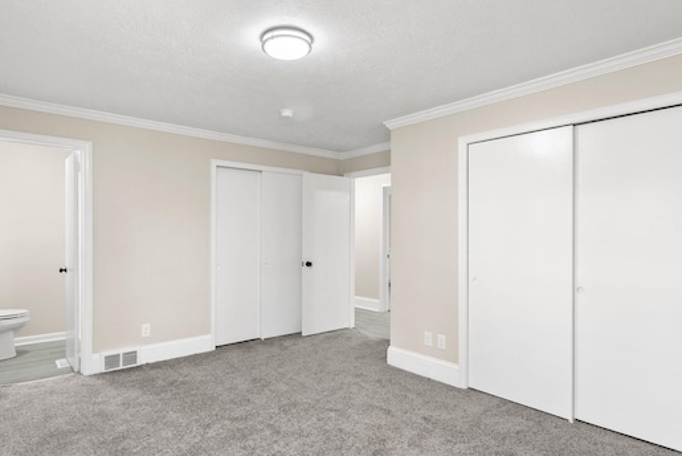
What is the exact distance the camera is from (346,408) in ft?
9.87

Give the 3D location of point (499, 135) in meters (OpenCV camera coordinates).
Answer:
(1.25, -0.73, 3.40)

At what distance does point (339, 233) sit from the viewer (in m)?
5.53

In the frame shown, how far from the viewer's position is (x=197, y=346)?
4307 mm

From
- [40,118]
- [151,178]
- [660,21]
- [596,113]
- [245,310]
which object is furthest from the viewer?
[245,310]

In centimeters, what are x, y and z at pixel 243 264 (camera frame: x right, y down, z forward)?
(-118, 44, 484)

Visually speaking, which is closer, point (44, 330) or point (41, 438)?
point (41, 438)

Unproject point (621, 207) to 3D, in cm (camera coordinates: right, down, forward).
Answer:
(179, -13, 279)

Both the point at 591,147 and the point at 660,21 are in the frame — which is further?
the point at 591,147

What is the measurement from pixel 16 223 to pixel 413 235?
4569mm

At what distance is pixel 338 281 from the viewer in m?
5.50

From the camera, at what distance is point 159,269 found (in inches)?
161

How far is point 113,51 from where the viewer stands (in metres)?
2.46

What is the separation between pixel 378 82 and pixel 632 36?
4.92 feet

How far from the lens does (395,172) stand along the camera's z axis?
4130mm

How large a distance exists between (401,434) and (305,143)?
3.56m

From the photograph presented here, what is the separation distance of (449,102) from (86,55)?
2.74 meters

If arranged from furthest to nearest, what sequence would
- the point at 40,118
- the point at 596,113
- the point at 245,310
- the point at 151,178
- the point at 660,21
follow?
1. the point at 245,310
2. the point at 151,178
3. the point at 40,118
4. the point at 596,113
5. the point at 660,21

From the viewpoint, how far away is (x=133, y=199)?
3932 mm

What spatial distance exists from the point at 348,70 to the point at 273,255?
2800 millimetres

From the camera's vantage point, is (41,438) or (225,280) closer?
(41,438)

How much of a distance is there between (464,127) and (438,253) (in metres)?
1.10

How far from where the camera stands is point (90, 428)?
2567mm
